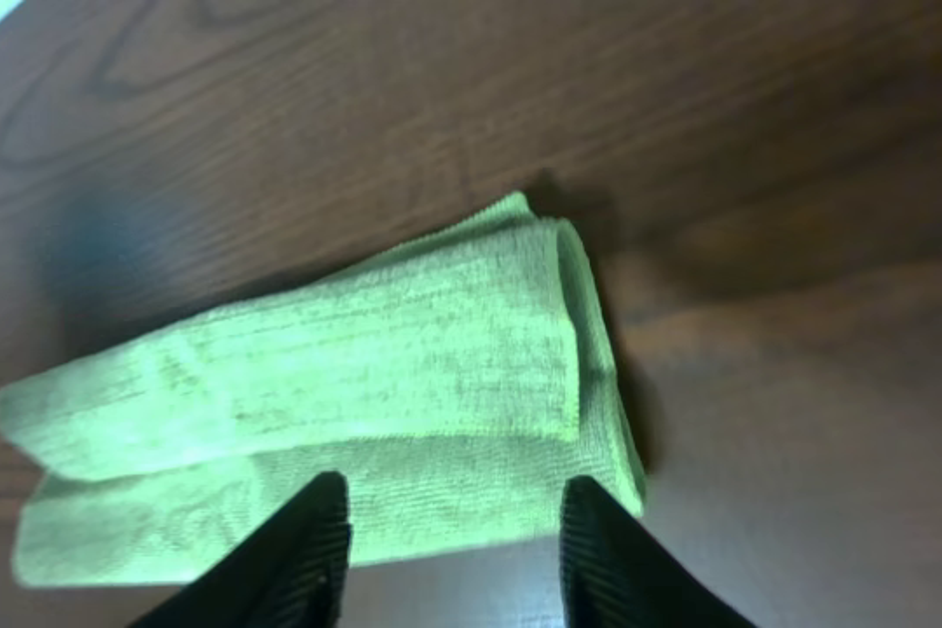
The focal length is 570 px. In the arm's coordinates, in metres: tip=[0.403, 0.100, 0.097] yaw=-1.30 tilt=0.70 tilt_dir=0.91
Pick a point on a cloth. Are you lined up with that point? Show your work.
Cloth: pixel (414, 375)
Where the gripper would land if lowered straight down: (580, 459)
Gap right in the image: about -0.054 m
Gap up in the image: about 0.024 m
Image right, in the arm's axes = (cos(yaw), sin(yaw)) = (cos(-1.30), sin(-1.30)) = (0.267, -0.964)
Image up, in the arm's axes = (-sin(yaw), cos(yaw)) = (0.964, 0.267)
Move = gap right * image right + gap up * image up = -0.054 * (0.267, -0.964) + 0.024 * (0.964, 0.267) = (0.009, 0.058) m
Target = tip + move = (0.403, 0.100) + (0.009, 0.058) = (0.412, 0.158) m
Distance to move = sqrt(0.009^2 + 0.058^2) = 0.059 m
Lined up (within 0.02 m)? 0.059 >= 0.02, so no
